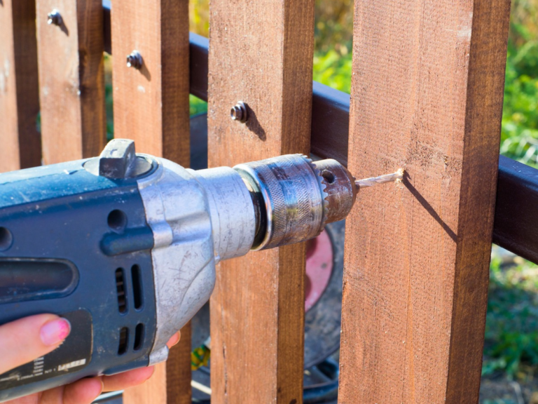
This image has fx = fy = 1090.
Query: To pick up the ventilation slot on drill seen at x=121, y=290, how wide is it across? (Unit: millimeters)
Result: About 5 mm across.
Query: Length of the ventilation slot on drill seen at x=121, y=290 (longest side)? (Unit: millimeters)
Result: That's around 24 mm.
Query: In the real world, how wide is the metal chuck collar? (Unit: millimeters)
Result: Just about 48 mm.
